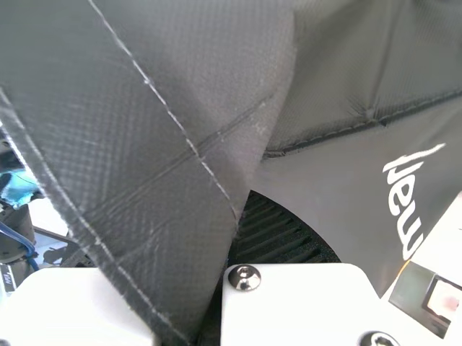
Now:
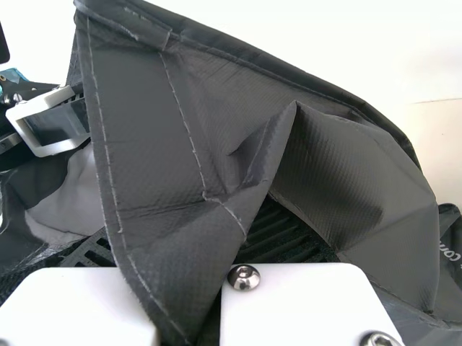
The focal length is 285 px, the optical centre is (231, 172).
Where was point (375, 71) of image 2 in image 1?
out of view
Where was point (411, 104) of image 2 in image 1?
out of view
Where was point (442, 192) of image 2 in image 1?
out of view
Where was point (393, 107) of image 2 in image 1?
out of view
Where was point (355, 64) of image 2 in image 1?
out of view
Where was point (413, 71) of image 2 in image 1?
out of view
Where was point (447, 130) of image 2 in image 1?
out of view
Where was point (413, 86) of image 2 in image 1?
out of view
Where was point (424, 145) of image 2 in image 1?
out of view
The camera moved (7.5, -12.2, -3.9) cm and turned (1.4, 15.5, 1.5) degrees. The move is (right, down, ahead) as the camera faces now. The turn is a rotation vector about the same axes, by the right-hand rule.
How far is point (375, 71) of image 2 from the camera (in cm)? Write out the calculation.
Same point in image 1: out of view, so can't triangulate
Estimated depth ≈ 36.2 cm
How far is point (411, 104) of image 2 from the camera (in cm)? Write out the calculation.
Same point in image 1: out of view, so can't triangulate
Estimated depth ≈ 38.8 cm
